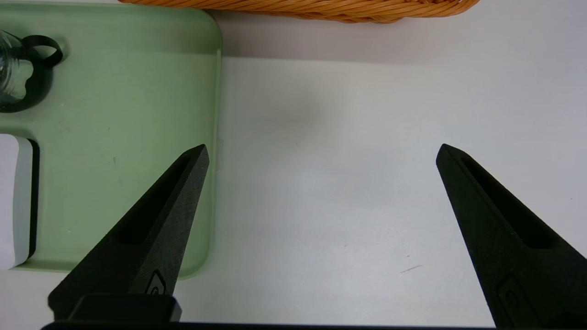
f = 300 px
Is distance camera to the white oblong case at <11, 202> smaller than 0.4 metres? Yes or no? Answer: Yes
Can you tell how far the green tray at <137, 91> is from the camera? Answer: 30.3 centimetres
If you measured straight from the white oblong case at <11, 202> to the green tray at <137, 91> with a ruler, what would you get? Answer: 15.3 centimetres
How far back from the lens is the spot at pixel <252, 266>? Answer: 29.9 centimetres
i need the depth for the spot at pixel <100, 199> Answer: 30.3 centimetres
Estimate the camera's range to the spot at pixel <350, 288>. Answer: 29.6 centimetres
